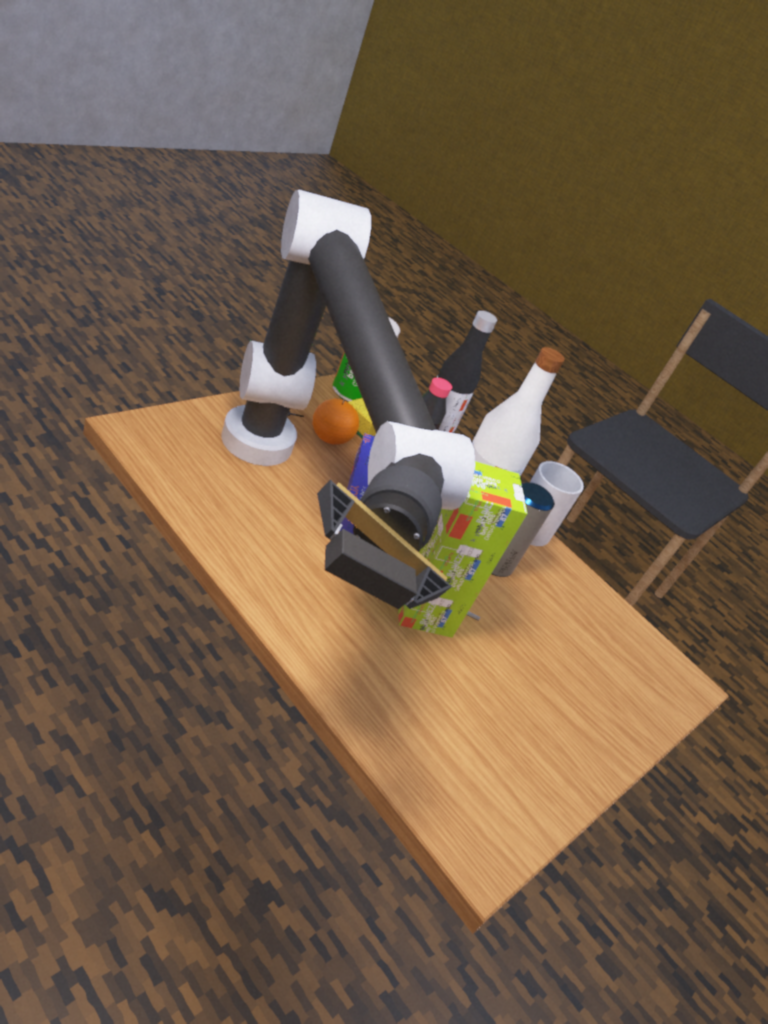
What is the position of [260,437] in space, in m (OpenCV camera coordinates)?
(-0.168, -0.101, 1.121)

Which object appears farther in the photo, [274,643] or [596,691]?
[596,691]

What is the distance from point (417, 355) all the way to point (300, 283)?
240.7 cm

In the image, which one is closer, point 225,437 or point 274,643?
point 274,643

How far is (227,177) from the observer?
4.03 m

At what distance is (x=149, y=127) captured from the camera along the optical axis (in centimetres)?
391.0

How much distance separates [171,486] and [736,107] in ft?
10.56

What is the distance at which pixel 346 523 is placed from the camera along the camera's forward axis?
1.08 meters

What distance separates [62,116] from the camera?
359.2 cm

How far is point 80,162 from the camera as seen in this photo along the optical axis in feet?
11.81

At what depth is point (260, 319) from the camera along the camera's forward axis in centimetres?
312.1

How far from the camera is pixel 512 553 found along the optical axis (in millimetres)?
1095

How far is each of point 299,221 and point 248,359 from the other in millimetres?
226

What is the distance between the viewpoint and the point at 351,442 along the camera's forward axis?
4.092 ft

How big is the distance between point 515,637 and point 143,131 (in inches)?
145.60

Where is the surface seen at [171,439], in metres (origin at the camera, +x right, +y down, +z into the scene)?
(-0.286, -0.098, 1.110)

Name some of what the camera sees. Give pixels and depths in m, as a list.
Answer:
- box [469, 547]: 0.914 m

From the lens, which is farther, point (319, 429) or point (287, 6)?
point (287, 6)
